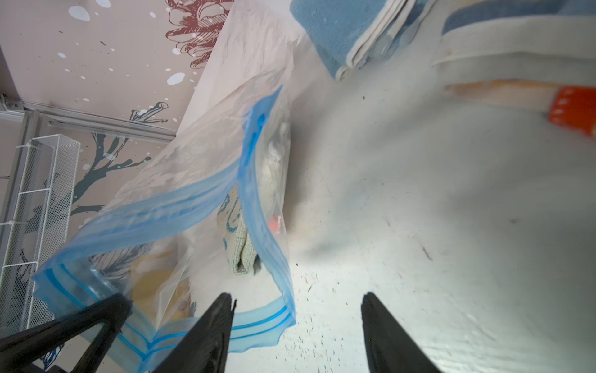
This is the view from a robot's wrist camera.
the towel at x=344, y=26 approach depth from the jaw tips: 14.2 centimetres
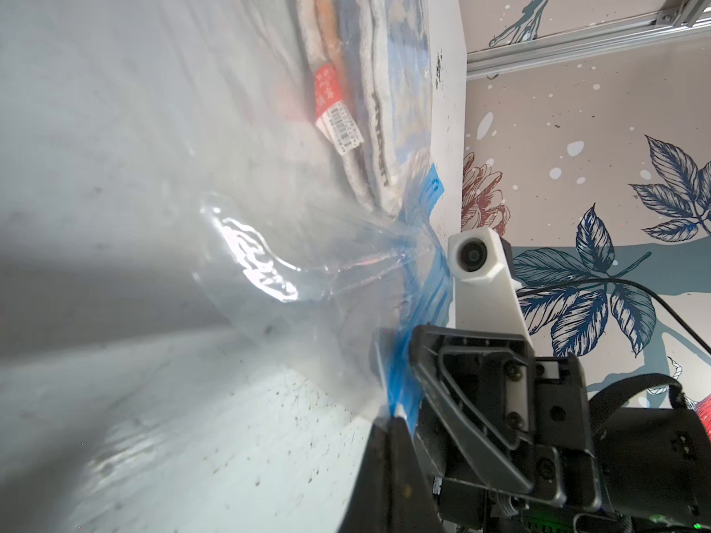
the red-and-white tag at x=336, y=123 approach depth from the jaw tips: 9.2 centimetres
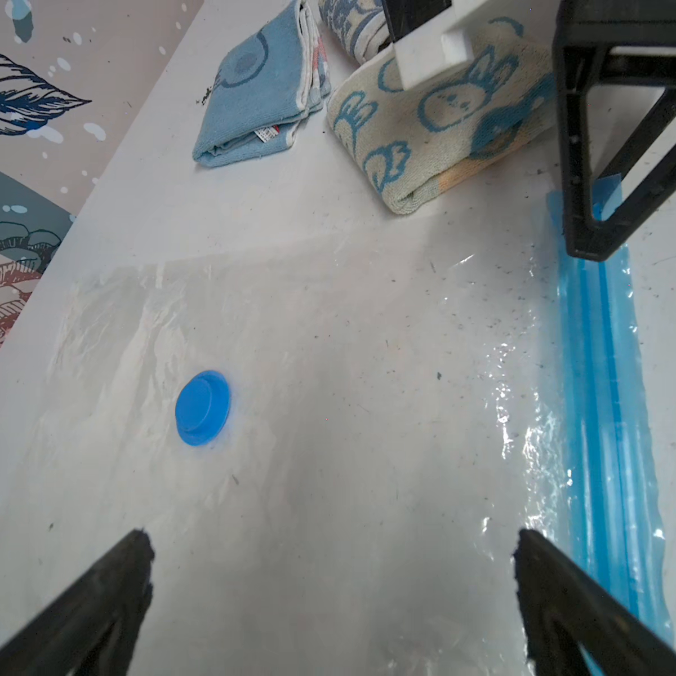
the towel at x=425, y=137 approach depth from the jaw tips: 22.8 centimetres
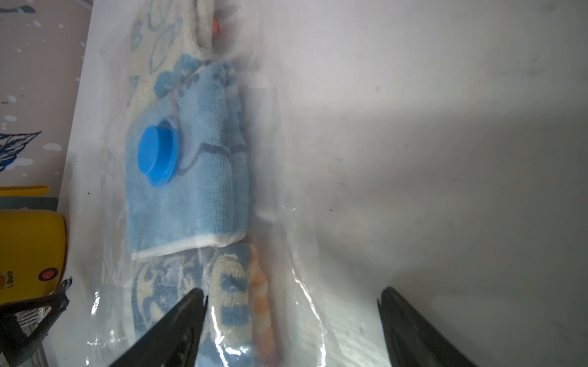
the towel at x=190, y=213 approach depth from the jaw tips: 4.9 centimetres
